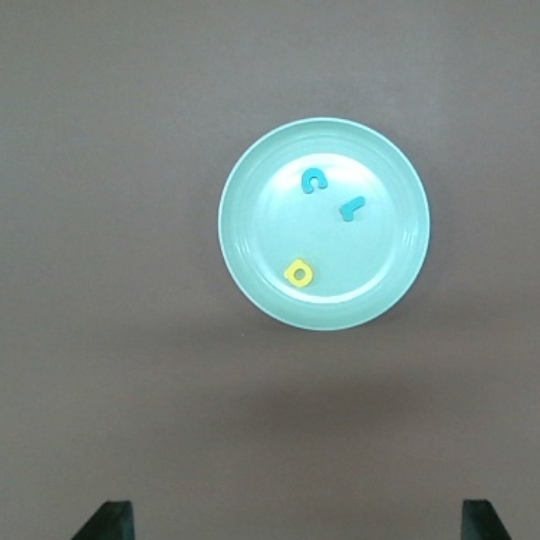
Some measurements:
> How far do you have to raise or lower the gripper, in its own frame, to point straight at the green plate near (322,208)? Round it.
Move the gripper 12 centimeters up.
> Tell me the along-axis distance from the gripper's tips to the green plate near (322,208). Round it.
About 38 centimeters, forward only.
